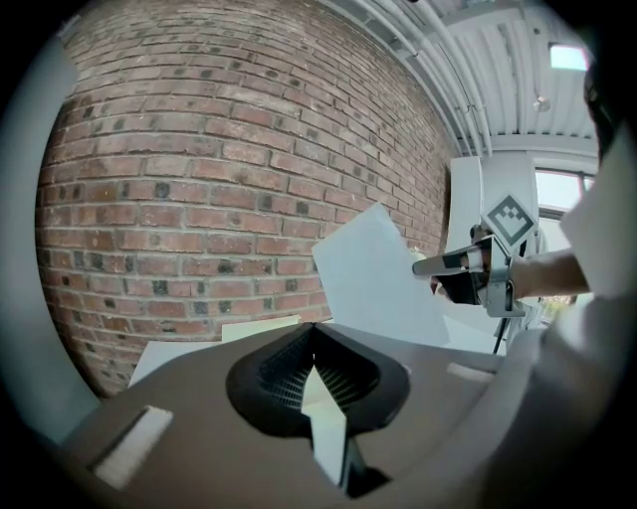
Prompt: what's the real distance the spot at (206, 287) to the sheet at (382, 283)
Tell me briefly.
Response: approx 41.0 cm

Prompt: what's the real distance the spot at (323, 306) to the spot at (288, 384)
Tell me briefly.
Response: approx 49.0 cm

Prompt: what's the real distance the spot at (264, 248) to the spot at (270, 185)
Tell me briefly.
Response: approx 17.0 cm

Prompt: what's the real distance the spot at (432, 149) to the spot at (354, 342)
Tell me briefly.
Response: approx 145.1 cm

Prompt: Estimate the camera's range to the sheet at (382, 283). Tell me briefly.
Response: Maybe 23.2 cm.

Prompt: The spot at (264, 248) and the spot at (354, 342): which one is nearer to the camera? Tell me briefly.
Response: The spot at (354, 342), by the look of it.

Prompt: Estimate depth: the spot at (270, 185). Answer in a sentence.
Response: The camera is 37.1 cm from the spot at (270, 185).

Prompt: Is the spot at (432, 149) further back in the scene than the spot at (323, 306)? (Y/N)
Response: Y

